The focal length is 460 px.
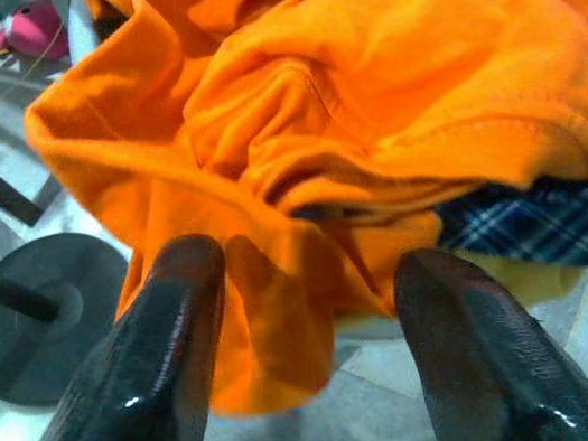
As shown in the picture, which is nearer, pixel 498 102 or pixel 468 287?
pixel 468 287

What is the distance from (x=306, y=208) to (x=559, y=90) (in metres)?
0.059

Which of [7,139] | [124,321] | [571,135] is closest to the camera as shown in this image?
[124,321]

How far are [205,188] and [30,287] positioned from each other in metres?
0.798

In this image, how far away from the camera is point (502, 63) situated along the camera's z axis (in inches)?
4.11

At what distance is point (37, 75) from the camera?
3.231 feet

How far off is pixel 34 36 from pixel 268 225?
1.053 m

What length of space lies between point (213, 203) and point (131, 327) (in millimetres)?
54

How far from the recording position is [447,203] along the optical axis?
0.388 feet

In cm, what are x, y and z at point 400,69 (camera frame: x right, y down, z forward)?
(2.5, -3.6, 11.1)

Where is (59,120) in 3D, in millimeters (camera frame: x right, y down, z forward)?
(-64, -27, 123)

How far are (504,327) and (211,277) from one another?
0.050 m

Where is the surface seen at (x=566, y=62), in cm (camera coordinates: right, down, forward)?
(5.8, -3.4, 10.0)

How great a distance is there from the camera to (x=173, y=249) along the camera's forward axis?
9.3 centimetres

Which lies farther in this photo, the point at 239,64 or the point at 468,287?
the point at 239,64

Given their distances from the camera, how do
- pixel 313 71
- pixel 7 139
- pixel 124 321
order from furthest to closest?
pixel 7 139, pixel 313 71, pixel 124 321

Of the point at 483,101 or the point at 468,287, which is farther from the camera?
the point at 483,101

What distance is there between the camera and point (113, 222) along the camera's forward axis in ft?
0.423

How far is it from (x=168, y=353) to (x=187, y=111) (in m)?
0.095

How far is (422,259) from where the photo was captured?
0.094 m

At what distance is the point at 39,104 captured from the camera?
0.122m

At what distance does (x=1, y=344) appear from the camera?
729 millimetres

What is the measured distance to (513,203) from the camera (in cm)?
12.0
